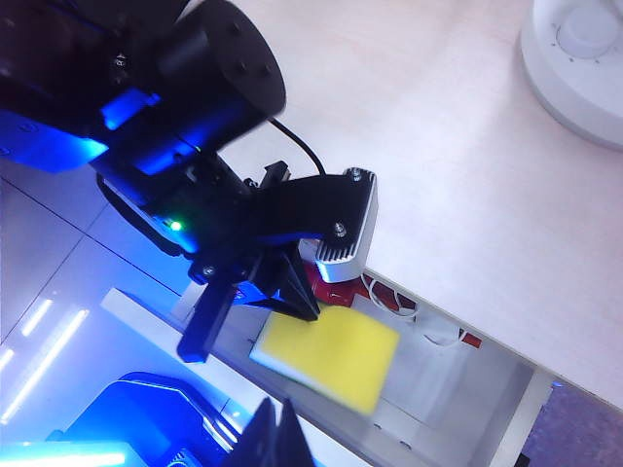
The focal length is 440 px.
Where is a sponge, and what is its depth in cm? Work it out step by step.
Location: (330, 355)
Opposite edges: (268, 317), (387, 376)
Span in pixels = √((387 − 268)² + (376 − 317)²) = 133 px
Real span ≈ 10.7 cm
Depth = focal length × real span ÷ span in pixels = 440 × 10.7 ÷ 133 = 35.4 cm
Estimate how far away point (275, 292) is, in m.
0.290
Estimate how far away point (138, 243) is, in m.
1.214
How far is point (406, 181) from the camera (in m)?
0.387
